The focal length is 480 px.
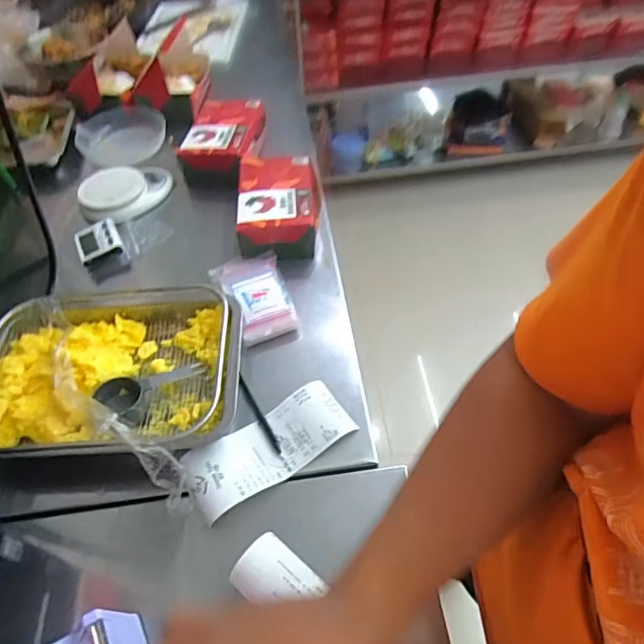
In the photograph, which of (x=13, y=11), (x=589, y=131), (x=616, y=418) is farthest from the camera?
(x=589, y=131)

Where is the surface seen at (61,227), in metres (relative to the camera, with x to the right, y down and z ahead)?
(-0.510, -0.184, 0.948)

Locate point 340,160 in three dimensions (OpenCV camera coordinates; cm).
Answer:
(8.0, -68.3, 204.7)

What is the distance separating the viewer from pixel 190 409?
0.56 meters

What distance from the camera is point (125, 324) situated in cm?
62.8

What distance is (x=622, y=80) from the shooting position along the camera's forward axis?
208.1 centimetres

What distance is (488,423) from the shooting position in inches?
13.85

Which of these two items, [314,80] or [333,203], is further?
[333,203]

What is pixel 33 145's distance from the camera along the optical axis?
3.182 ft

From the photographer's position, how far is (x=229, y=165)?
79.6 centimetres

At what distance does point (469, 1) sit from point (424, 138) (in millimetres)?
506

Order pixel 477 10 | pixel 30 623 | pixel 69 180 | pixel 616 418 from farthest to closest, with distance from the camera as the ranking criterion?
pixel 477 10
pixel 69 180
pixel 30 623
pixel 616 418

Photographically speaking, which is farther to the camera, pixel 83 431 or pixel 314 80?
pixel 314 80

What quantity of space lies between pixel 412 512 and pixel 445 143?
1.95m

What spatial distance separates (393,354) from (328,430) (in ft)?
6.10

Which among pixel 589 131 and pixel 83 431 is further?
pixel 589 131

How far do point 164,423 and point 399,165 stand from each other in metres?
1.80

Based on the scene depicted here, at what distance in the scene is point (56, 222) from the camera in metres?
0.94

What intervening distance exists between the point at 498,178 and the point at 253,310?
1.82 m

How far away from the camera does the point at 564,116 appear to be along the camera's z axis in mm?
2078

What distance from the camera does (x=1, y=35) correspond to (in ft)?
3.49

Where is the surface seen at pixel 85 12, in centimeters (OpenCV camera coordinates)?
(-66.2, -86.6, 135.6)

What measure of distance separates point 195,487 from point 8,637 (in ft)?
0.72
